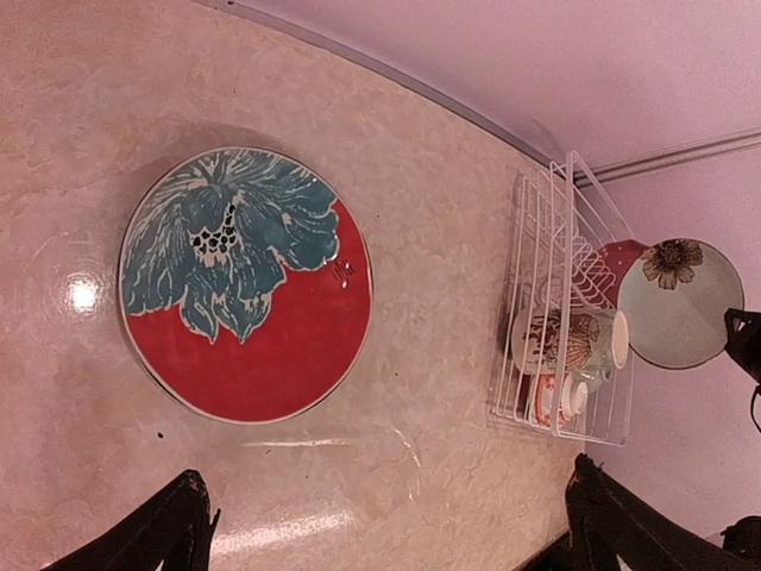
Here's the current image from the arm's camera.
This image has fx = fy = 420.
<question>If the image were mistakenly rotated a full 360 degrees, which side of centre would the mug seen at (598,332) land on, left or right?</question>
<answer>Right.</answer>
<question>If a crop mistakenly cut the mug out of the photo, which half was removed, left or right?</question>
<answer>Right.</answer>
